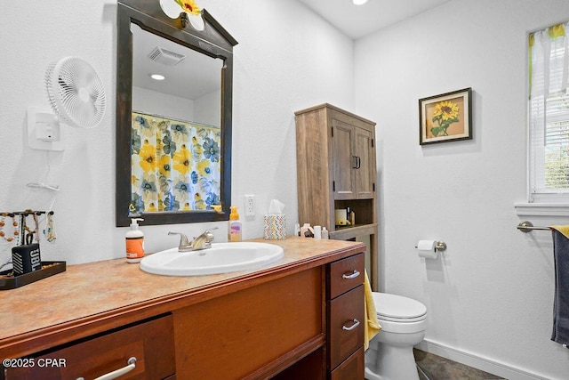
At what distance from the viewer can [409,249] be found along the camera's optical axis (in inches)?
90.3

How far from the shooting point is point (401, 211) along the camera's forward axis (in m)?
2.35

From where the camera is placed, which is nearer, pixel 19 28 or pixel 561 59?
pixel 19 28

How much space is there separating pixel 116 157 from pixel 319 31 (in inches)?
71.5

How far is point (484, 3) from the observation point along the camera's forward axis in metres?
1.95

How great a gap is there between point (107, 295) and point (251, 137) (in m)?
1.18

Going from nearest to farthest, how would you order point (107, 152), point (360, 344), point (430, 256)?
point (107, 152) < point (360, 344) < point (430, 256)

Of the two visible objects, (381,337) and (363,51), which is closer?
(381,337)

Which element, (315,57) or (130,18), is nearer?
(130,18)

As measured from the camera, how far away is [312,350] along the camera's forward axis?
118 cm

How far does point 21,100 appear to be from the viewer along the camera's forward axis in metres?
1.00

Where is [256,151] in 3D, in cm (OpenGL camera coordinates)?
(-17, 23, -178)

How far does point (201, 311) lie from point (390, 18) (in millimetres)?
2508

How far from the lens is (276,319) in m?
1.05

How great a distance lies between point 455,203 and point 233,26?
1.87 meters

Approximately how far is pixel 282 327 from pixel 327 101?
1.80 m

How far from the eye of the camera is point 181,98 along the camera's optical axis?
4.69 feet

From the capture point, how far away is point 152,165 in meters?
1.32

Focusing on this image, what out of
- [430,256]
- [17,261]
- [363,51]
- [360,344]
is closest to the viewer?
[17,261]

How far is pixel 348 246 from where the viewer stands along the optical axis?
141 centimetres

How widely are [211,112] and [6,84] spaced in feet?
2.57

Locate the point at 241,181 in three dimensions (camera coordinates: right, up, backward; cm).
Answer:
(-25, 5, -168)

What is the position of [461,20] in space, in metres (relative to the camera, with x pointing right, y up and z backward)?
(1.25, 1.19, -2.05)
